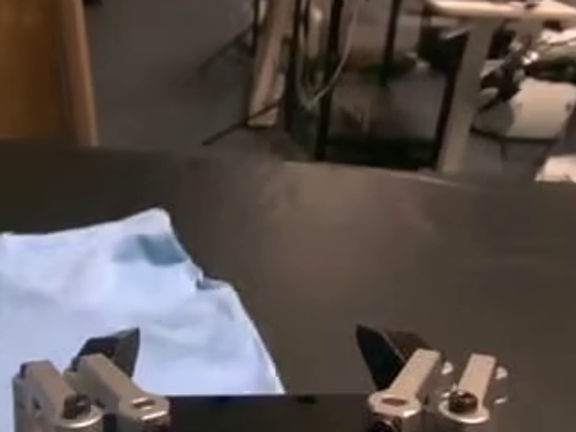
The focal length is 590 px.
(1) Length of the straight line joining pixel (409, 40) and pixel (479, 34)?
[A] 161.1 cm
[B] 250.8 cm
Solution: B
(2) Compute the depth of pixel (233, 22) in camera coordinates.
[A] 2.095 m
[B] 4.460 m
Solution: B
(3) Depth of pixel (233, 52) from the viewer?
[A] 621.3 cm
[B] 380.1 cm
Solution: B
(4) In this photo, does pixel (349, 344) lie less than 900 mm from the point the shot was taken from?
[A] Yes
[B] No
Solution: A
